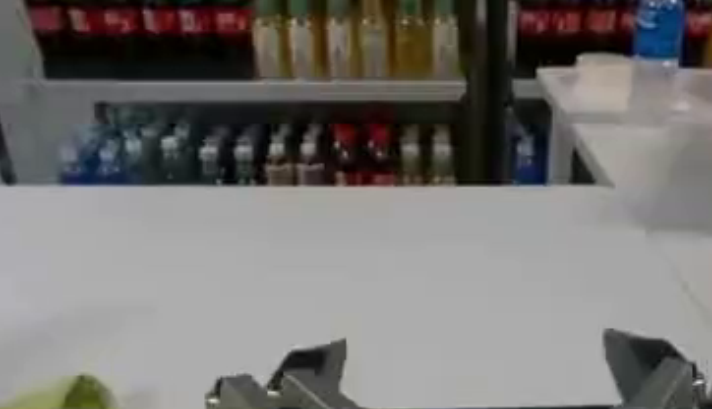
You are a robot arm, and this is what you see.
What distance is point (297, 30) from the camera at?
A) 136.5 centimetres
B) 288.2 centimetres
A) 136.5 centimetres
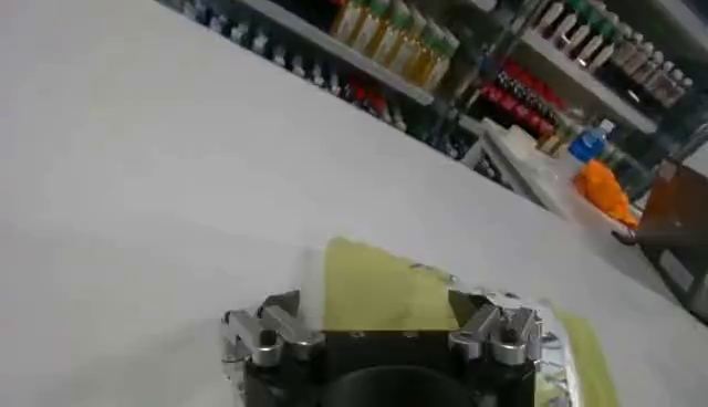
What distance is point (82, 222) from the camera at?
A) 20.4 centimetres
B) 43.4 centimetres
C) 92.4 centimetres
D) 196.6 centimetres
A) 20.4 centimetres
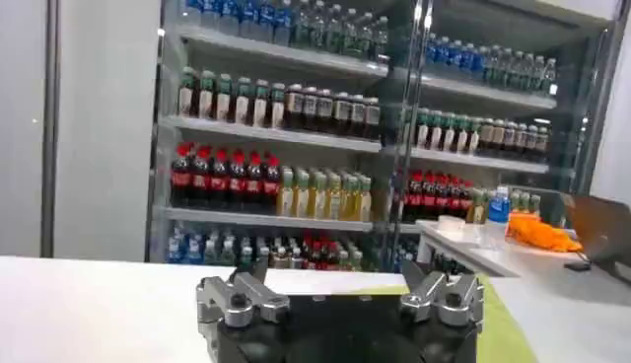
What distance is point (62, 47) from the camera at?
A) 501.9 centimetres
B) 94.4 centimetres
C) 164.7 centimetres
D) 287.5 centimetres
C) 164.7 centimetres
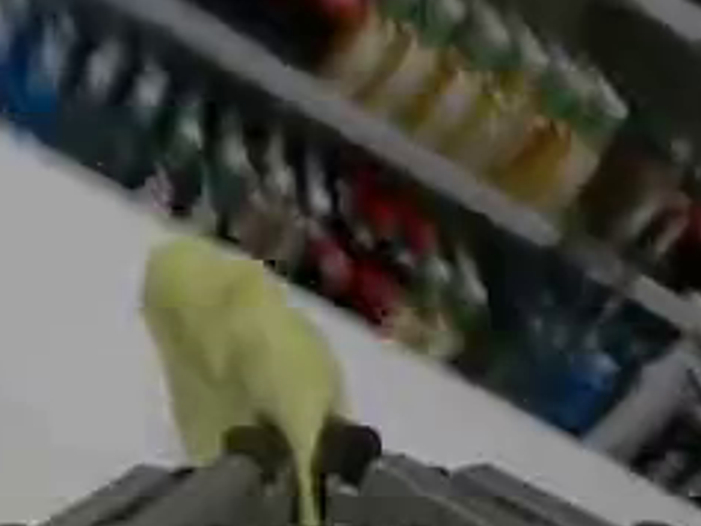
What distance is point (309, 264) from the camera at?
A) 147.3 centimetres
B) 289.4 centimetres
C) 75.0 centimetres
A) 147.3 centimetres
